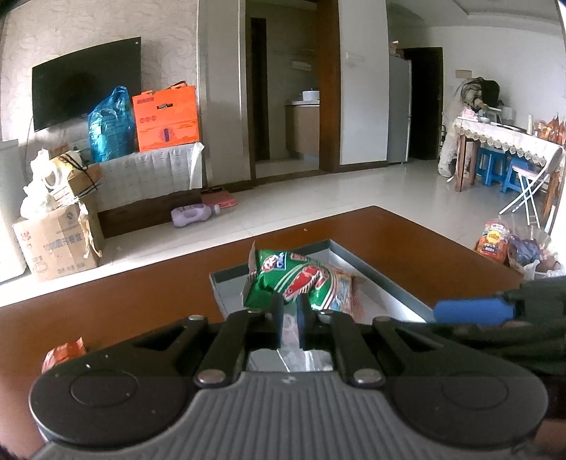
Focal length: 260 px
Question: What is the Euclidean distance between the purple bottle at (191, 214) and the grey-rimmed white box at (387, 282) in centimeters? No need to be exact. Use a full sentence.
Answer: Going straight from the purple bottle at (191, 214) to the grey-rimmed white box at (387, 282) covers 152 cm.

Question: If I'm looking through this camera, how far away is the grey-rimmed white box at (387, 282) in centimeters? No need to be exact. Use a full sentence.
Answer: The grey-rimmed white box at (387, 282) has a depth from the camera of 27 cm.

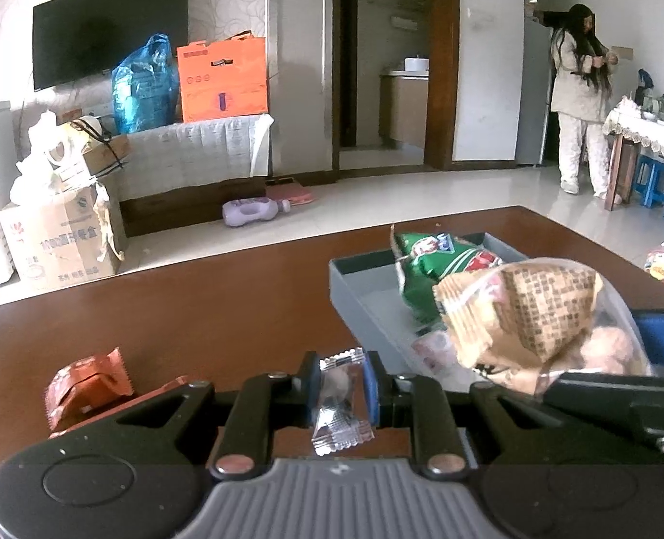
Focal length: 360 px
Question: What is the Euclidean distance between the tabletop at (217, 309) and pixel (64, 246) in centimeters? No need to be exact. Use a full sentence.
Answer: Going straight from the tabletop at (217, 309) to pixel (64, 246) covers 127 cm.

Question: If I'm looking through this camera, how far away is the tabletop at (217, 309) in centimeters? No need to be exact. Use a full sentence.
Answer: The tabletop at (217, 309) has a depth from the camera of 30 cm.

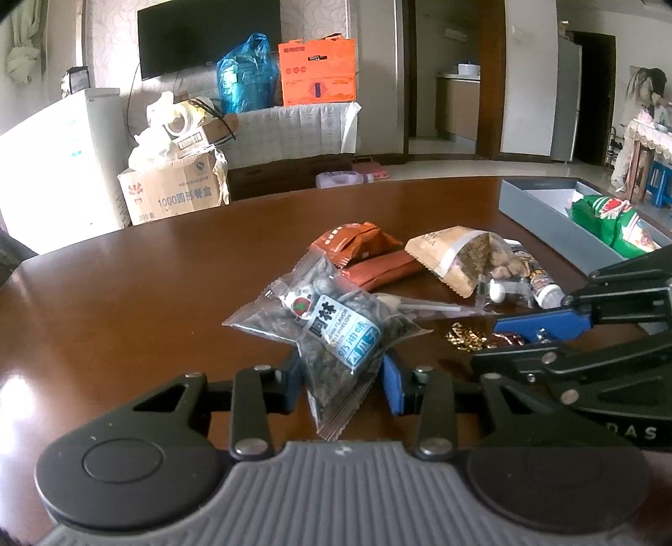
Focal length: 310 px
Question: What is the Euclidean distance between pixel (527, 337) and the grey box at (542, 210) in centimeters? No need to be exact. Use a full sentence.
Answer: Going straight from pixel (527, 337) to the grey box at (542, 210) covers 20 cm.

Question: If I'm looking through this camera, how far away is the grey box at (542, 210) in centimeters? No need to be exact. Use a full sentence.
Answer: The grey box at (542, 210) has a depth from the camera of 28 cm.

